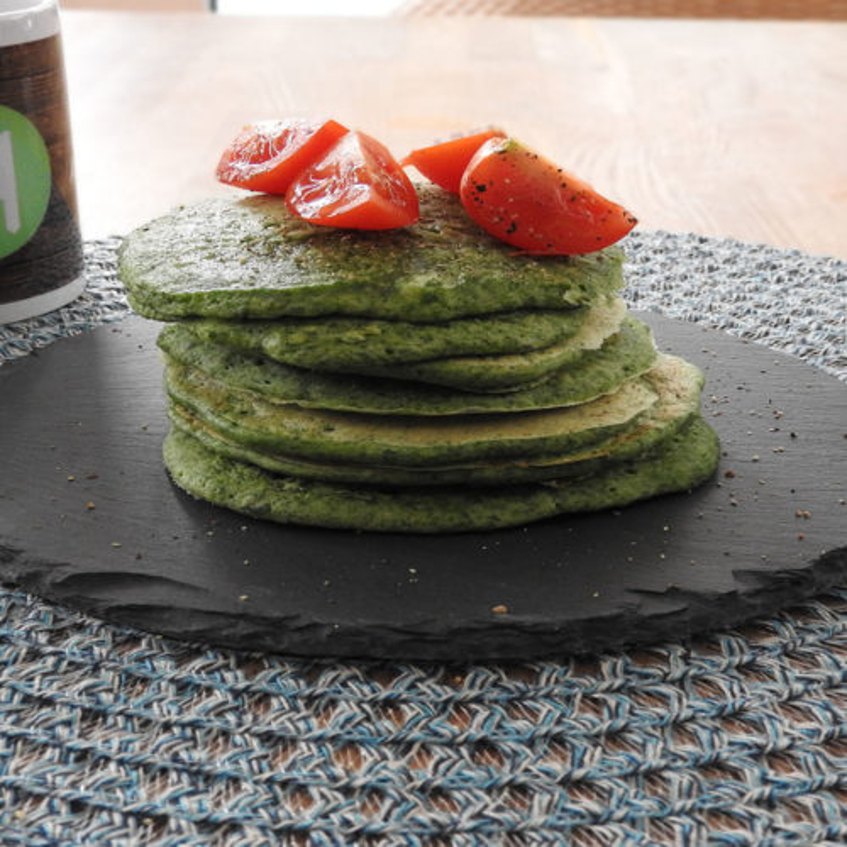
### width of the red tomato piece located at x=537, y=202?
The span of the red tomato piece located at x=537, y=202 from edge to edge is 1.9 cm.

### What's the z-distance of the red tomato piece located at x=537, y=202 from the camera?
The camera is separated from the red tomato piece located at x=537, y=202 by 42.9 cm.

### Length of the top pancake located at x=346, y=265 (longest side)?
The actual length of the top pancake located at x=346, y=265 is close to 10.5 cm.

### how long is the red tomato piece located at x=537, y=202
The length of the red tomato piece located at x=537, y=202 is about 3.6 cm.

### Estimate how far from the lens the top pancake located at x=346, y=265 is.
Seen from the camera, the top pancake located at x=346, y=265 lies at a depth of 41.8 cm.

